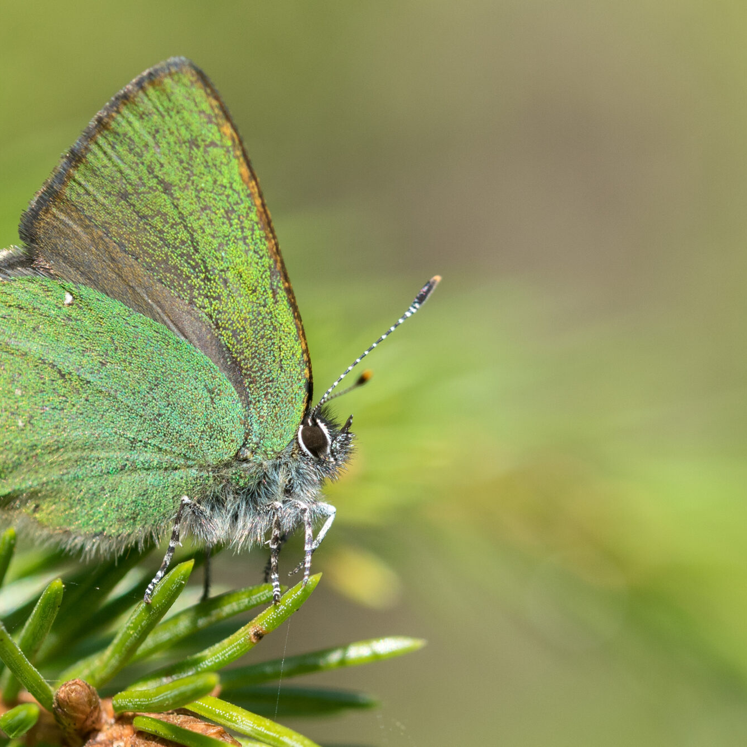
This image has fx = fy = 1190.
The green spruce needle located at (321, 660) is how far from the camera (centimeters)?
3.7
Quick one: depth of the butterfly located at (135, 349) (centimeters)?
5.0
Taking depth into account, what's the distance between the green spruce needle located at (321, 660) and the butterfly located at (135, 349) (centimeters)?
1.9
